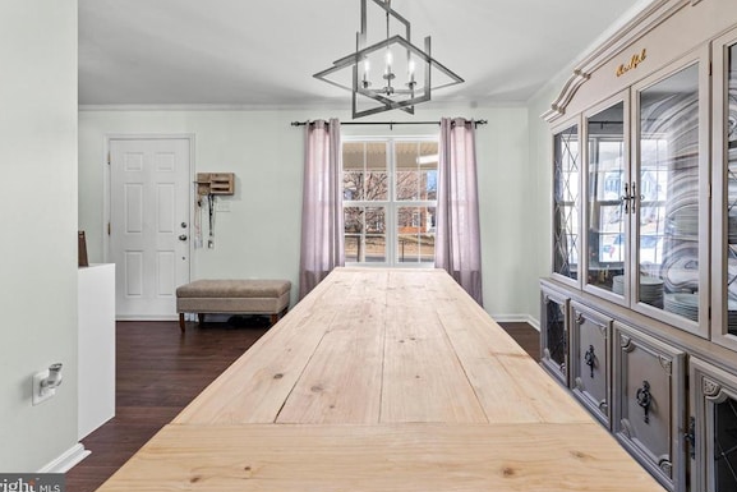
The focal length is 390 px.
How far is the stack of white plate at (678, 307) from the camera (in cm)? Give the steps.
Edges: (663, 306), (698, 306)
True size ~ 13.2 cm
Apparent size = 698 - 663 = 35 px
Depth = focal length * true size / apparent size = 390 * 13.2 / 35 = 147.1 cm
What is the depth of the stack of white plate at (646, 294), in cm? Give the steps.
Edges: (612, 278), (663, 294)
True size ~ 22.9 cm
Apparent size = sqrt((663 - 612)**2 + (294 - 278)**2) = 53 px
Depth = focal length * true size / apparent size = 390 * 22.9 / 53 = 168.5 cm
